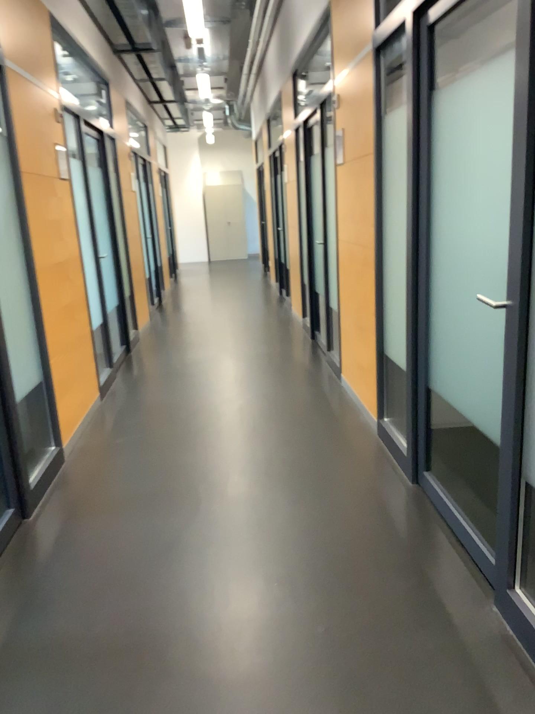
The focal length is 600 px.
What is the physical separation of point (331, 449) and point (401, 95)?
6.01ft

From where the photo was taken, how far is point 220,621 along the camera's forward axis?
2008 mm

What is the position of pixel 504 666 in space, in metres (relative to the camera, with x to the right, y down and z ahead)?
(0.69, 0.91, 1.76)

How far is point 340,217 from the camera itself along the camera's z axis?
3768 mm

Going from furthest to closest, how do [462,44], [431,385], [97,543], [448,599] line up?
[462,44] > [431,385] > [97,543] > [448,599]

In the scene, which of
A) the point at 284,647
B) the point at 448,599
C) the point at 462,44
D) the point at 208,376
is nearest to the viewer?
the point at 284,647

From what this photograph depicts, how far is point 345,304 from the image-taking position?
3.87m

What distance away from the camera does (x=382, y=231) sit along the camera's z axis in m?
3.04

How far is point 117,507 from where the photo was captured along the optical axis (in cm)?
282

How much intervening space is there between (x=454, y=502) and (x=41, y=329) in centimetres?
220

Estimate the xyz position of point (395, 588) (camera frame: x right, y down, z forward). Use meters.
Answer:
(0.45, 0.83, 2.12)

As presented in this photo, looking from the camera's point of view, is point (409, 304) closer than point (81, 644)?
No

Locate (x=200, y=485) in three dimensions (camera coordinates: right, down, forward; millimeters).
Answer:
(-340, 652, 3002)

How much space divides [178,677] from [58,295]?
7.83ft

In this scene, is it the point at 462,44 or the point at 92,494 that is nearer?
the point at 92,494

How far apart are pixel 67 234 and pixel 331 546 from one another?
8.39ft

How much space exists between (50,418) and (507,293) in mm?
2371

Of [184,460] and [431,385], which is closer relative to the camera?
[431,385]

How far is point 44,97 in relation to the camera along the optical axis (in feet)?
11.7

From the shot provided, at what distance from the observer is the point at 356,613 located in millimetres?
2010

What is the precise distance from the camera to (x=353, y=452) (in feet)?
10.8

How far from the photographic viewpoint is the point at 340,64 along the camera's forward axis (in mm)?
3428

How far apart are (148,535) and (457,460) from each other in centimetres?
160
